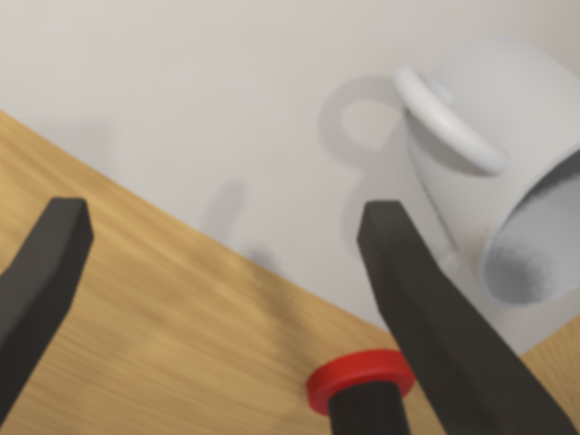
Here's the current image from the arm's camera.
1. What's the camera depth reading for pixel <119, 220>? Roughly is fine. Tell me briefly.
Looks like 0.22 m.
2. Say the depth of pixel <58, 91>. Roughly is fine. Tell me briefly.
Looks like 0.17 m.
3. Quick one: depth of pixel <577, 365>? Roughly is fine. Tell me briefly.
0.47 m from the camera.
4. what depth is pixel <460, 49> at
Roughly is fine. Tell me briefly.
0.18 m, roughly.
